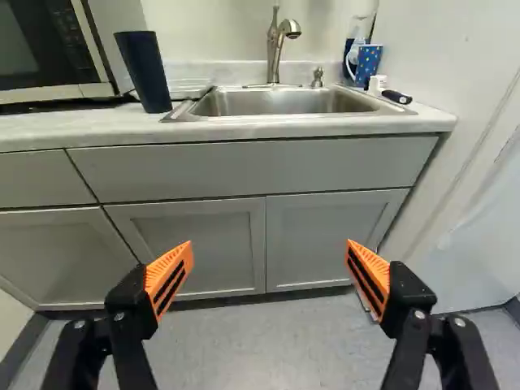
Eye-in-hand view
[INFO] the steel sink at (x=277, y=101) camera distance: 834 mm
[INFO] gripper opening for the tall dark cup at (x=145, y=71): 81 mm
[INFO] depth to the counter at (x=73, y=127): 444 mm
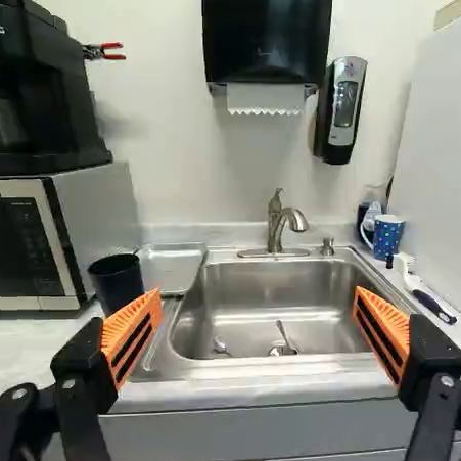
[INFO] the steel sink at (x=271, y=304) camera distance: 882 mm
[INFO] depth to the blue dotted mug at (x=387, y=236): 806 mm
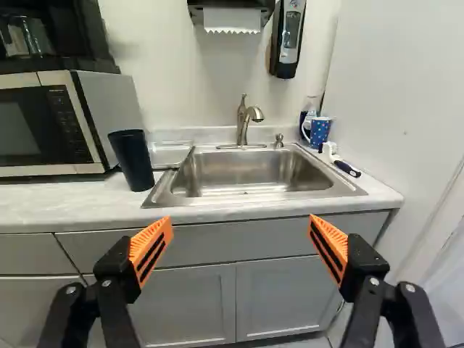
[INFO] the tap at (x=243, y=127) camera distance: 815 mm
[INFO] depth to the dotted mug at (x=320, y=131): 826 mm
